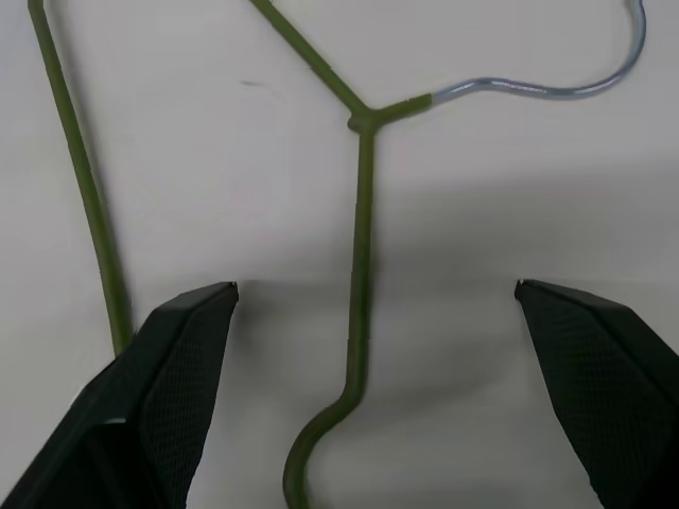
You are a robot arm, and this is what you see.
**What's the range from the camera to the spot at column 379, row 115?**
I'd estimate 105 millimeters.

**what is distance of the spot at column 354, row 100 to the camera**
That's 105 millimeters.

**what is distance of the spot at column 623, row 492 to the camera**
Estimated at 65 millimeters.

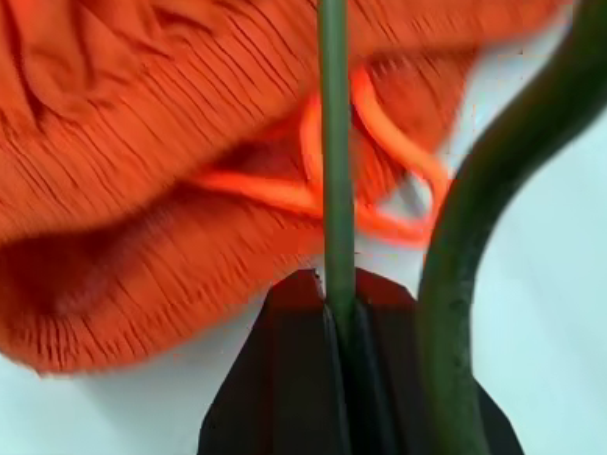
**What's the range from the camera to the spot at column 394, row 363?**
I'd estimate 68 millimeters.

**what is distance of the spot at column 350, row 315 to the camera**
That's 78 millimeters.

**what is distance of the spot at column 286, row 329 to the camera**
Estimated at 73 millimeters.

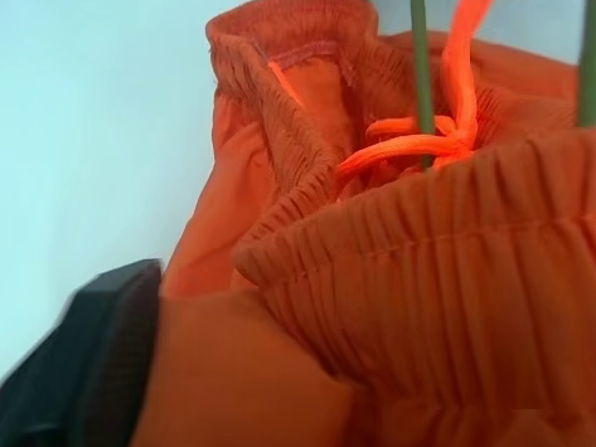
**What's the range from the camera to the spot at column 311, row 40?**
I'd estimate 161 millimeters.

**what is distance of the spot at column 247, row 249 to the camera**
That's 78 millimeters.

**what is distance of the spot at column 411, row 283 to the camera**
Estimated at 64 millimeters.

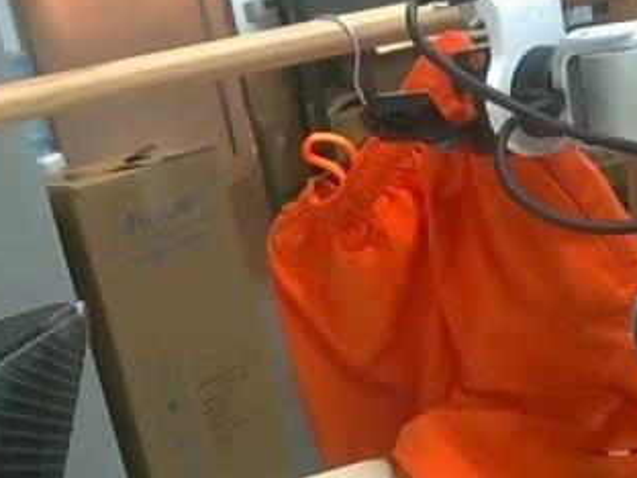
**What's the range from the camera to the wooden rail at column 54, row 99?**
I'd estimate 534 millimeters.

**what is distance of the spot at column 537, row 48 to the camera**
That's 392 millimeters.

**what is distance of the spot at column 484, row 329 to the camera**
Estimated at 560 millimeters.

